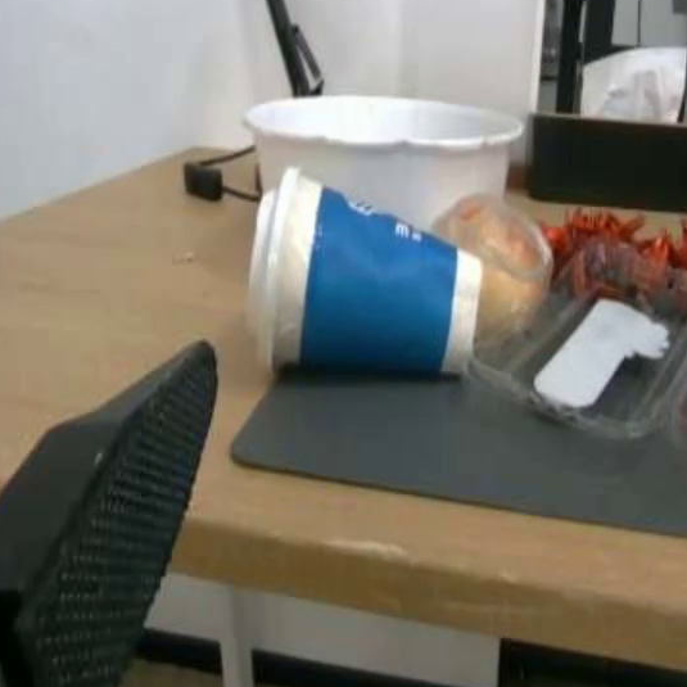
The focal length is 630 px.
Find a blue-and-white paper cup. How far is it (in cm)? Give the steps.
Position in the image: (352, 289)
Edge pixels: (252, 263), (478, 292)
Span in the image = √((478 − 252)² + (292 − 263)²) = 228 px
Real span ≈ 11.7 cm
Depth = focal length × real span / span in the image = 630 × 11.7 / 228 = 32.3 cm
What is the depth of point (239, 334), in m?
0.388
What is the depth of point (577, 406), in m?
0.308
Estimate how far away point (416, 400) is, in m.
0.325
